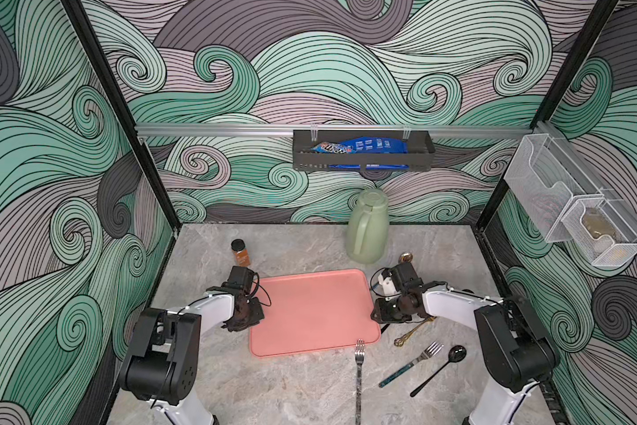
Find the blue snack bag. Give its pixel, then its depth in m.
(360, 145), 0.943 m
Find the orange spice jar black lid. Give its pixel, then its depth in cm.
(238, 245), 104.0 cm
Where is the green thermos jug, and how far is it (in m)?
(368, 224), 0.949 m
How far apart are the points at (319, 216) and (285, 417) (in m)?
0.717
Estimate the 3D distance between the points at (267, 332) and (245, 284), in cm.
21.3
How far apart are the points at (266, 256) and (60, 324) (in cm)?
59.0
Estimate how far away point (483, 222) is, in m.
1.242
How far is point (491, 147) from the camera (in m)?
1.039
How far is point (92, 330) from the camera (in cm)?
81.5
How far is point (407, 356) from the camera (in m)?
0.908
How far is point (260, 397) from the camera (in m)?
0.836
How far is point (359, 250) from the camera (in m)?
1.002
